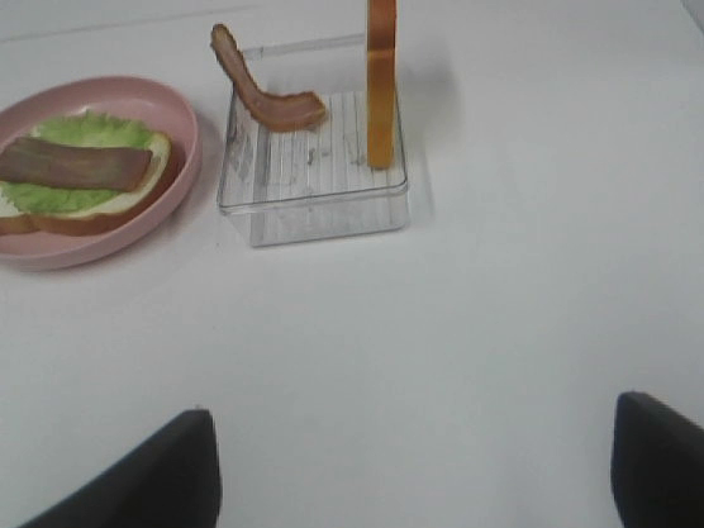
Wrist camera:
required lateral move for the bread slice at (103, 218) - left
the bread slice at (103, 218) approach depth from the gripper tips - 0.359 metres
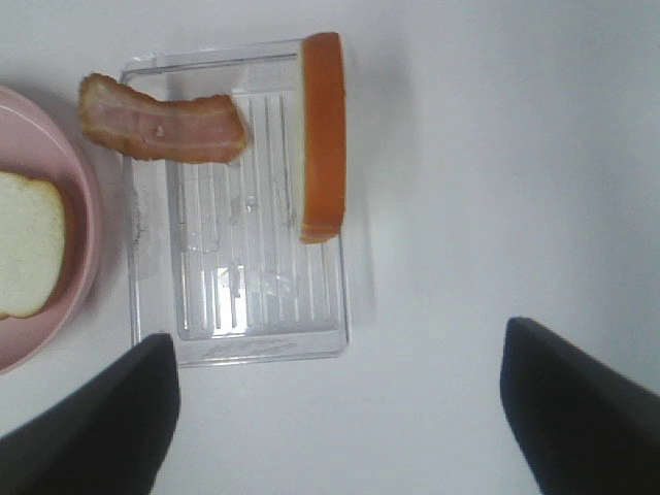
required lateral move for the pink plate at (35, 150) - left
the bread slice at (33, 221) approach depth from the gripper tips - 0.231 metres
